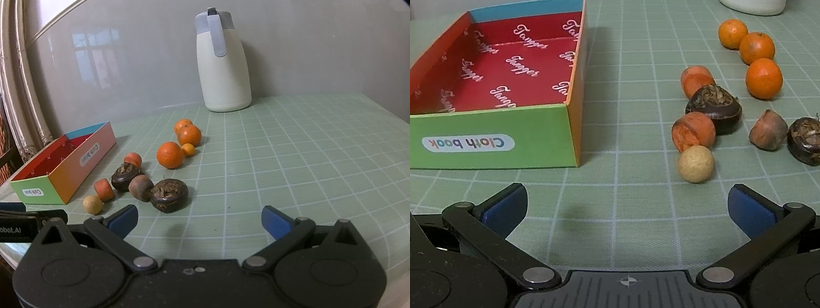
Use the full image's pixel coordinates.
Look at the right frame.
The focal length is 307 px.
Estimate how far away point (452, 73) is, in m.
0.318
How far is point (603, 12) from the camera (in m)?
0.474
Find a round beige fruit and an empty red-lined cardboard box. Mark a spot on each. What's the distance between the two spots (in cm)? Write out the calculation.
Round beige fruit: pixel (695, 164), depth ≈ 19.2 cm
Empty red-lined cardboard box: pixel (486, 133), depth ≈ 19.1 cm
Offset across the image ≈ 14.1 cm
Depth offset = 19.2 - 19.1 = 0.1 cm
Distance = √(offset across the image² + depth offset²) = √(14.1² + 0.1²) = 14.1 cm
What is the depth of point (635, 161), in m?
0.225
